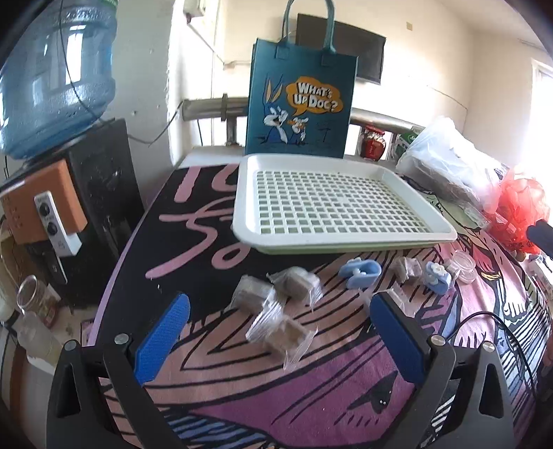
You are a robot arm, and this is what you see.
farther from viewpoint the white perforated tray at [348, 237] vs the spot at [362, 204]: The spot at [362, 204]
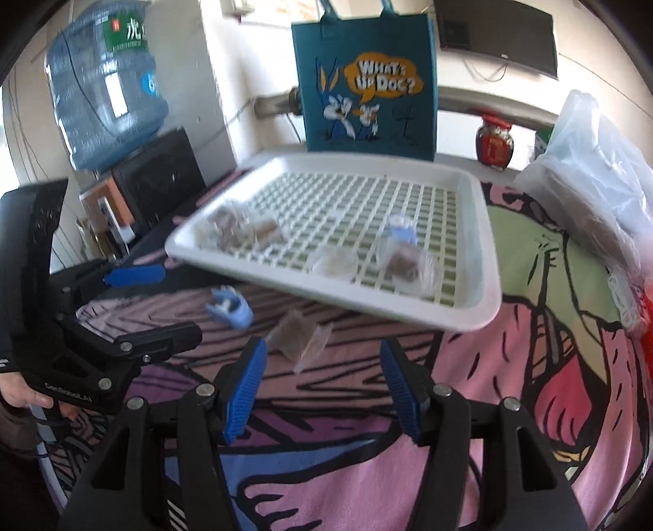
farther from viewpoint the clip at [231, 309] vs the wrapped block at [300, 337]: The clip
